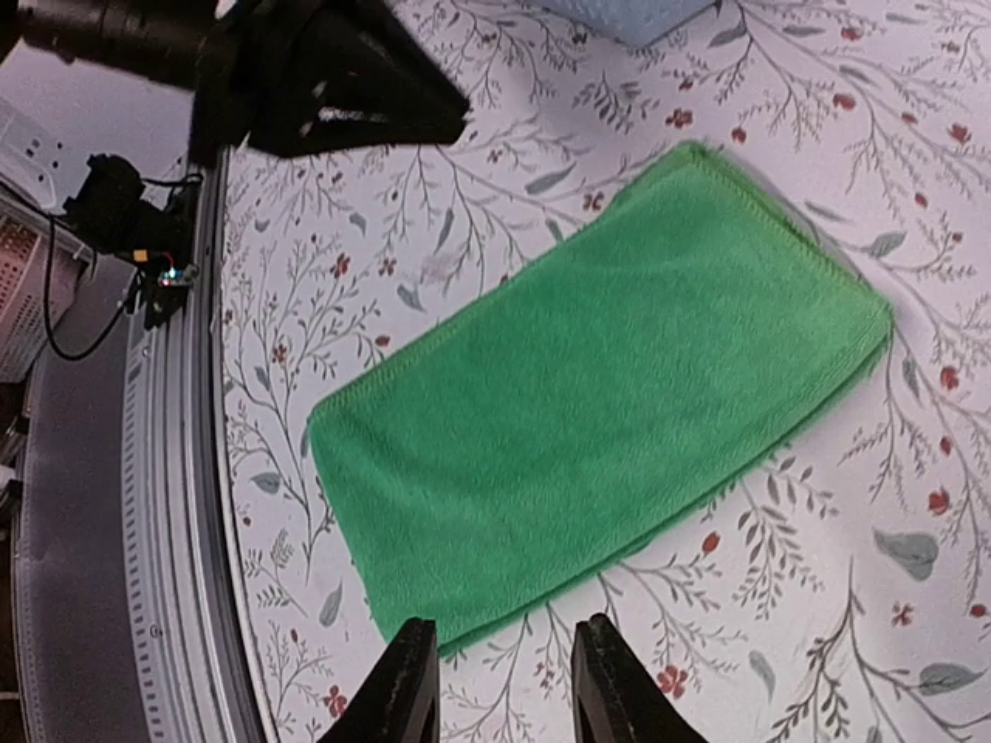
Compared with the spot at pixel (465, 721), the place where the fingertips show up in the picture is higher.
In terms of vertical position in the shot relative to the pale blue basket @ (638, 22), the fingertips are further down.
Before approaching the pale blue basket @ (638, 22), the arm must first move 9.5 centimetres right and 17.2 centimetres up.
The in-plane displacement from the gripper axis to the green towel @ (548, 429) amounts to 2.2 centimetres right and 3.9 centimetres down.
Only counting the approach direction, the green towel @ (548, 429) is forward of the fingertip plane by 14.1 centimetres.
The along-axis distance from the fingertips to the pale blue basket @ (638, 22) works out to 30.4 centimetres.
